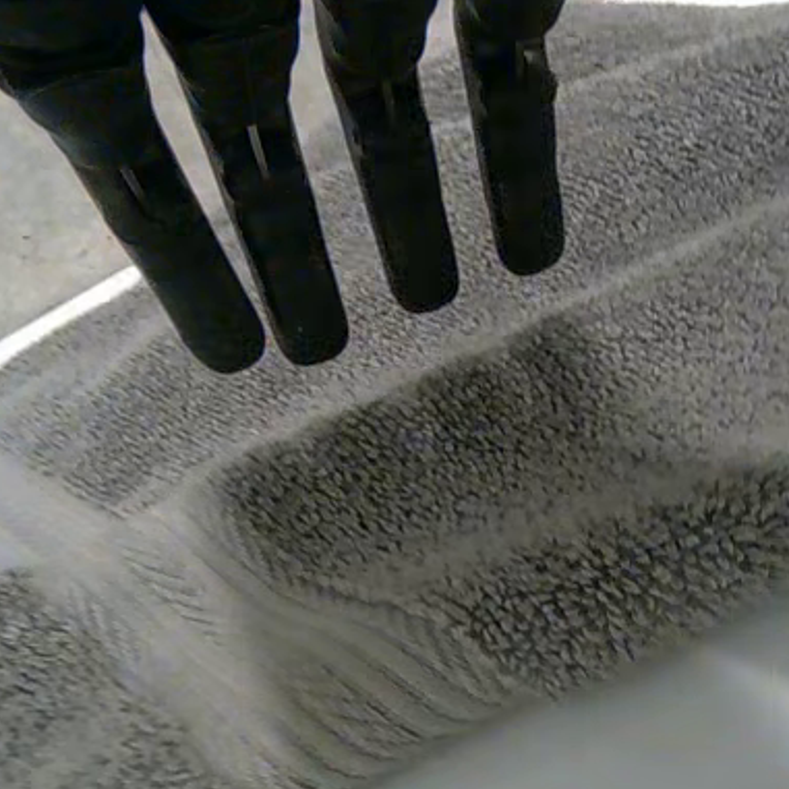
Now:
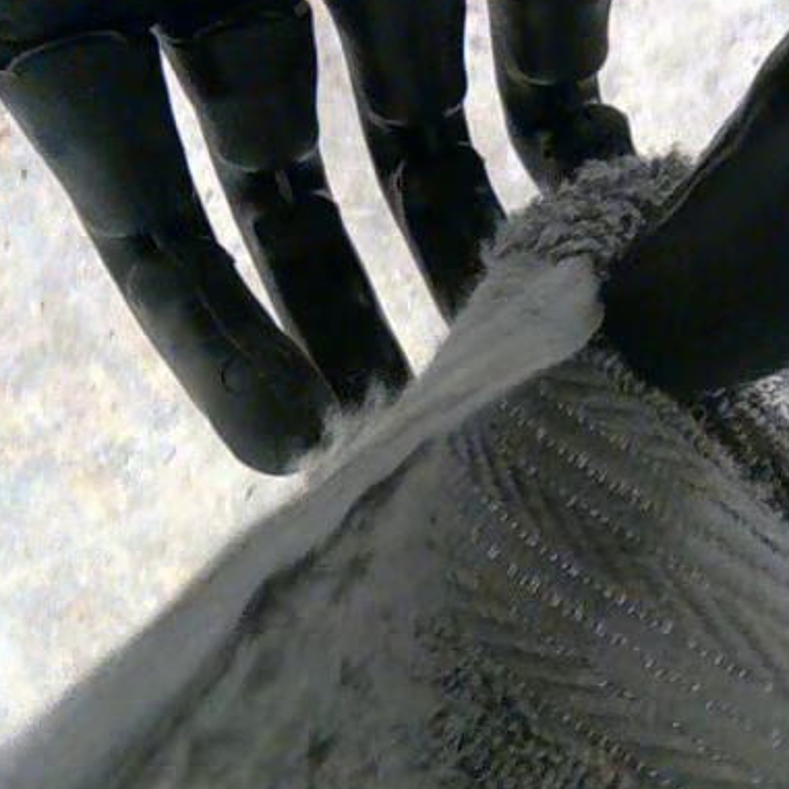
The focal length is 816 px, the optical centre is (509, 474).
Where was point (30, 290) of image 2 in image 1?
out of view
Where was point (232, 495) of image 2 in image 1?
out of view
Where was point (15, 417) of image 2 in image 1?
out of view
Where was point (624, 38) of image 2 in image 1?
out of view
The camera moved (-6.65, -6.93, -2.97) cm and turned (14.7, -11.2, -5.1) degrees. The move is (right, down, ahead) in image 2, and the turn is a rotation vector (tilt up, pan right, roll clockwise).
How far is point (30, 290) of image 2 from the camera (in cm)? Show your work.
In image 1: out of view, so can't triangulate
Estimated depth ≈ 57.8 cm
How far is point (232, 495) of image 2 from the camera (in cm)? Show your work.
In image 1: out of view, so can't triangulate
Estimated depth ≈ 64.4 cm
